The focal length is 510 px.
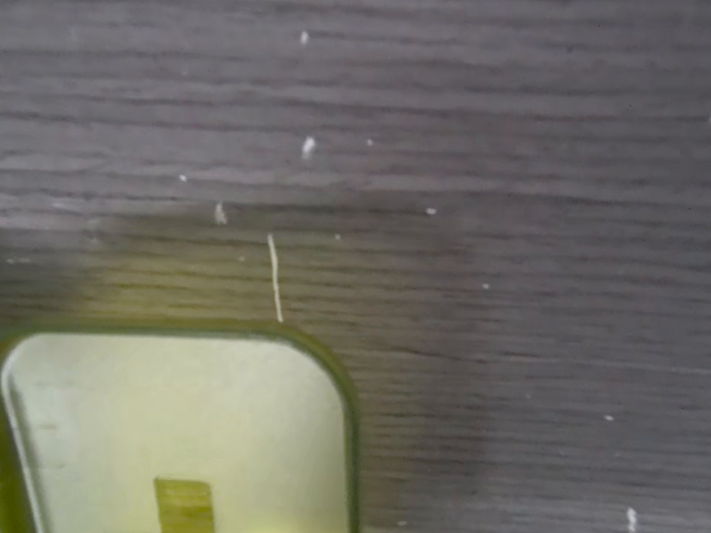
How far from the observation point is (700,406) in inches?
3.91

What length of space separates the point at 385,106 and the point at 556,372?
59 millimetres

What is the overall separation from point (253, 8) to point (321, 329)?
0.055 m

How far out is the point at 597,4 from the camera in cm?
9.2

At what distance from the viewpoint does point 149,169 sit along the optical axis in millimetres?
101

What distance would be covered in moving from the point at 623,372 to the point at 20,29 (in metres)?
0.129

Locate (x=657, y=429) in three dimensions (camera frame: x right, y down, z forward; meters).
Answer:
(0.063, 0.032, 0.100)

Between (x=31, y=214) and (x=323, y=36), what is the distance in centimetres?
6.5

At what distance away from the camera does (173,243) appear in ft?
0.336

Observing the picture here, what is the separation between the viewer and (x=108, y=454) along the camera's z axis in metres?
0.105

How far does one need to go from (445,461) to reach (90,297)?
8.1 cm

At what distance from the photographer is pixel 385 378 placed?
10.4cm

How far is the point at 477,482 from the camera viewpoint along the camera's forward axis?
0.105m

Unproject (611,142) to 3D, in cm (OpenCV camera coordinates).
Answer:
(4.7, -2.0, 9.4)

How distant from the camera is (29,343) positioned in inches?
4.07

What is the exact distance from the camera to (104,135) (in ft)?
0.331

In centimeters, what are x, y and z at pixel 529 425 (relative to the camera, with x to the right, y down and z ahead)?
(3.7, 3.2, 10.3)

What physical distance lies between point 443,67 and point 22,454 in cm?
11.1
